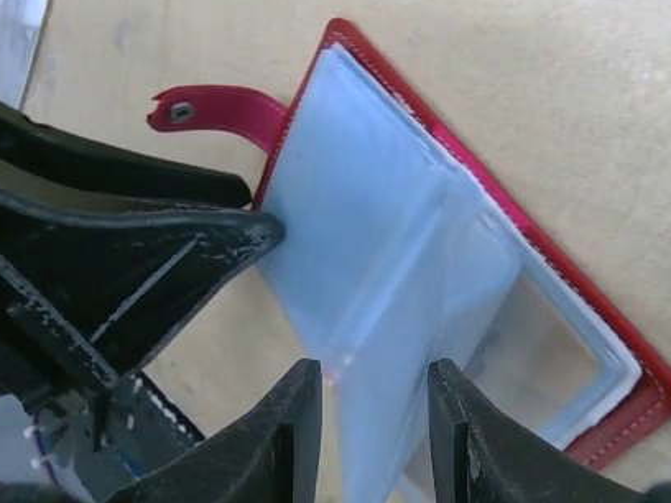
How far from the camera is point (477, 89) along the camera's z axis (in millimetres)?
182

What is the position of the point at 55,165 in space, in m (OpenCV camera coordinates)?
(-0.091, -0.028, 0.218)

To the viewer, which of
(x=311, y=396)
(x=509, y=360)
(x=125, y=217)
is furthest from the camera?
(x=125, y=217)

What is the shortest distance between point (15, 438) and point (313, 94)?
54.5 centimetres

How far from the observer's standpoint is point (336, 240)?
221 mm

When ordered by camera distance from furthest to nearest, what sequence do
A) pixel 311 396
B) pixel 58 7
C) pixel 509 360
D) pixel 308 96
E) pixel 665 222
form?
pixel 58 7
pixel 308 96
pixel 509 360
pixel 665 222
pixel 311 396

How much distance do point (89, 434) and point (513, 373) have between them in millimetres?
345

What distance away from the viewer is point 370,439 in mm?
214

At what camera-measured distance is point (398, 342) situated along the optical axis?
0.200m

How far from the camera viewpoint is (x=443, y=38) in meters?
0.190

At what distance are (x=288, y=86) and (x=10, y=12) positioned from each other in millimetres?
308

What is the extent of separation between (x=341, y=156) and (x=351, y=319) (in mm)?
54

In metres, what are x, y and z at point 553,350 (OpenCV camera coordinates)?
(0.059, 0.027, 0.170)

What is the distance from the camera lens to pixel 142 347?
0.226 meters

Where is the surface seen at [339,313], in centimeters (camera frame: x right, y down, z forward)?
(0.2, 2.1, 22.2)

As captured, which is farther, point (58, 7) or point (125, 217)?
point (58, 7)

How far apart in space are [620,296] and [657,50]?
5.7 centimetres

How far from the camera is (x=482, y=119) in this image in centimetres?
18.1

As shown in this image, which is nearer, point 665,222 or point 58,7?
point 665,222

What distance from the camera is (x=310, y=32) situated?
0.234 meters

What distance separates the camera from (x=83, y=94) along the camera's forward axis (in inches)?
15.58

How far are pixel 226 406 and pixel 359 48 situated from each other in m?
0.181

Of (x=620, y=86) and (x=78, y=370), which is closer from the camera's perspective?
(x=620, y=86)
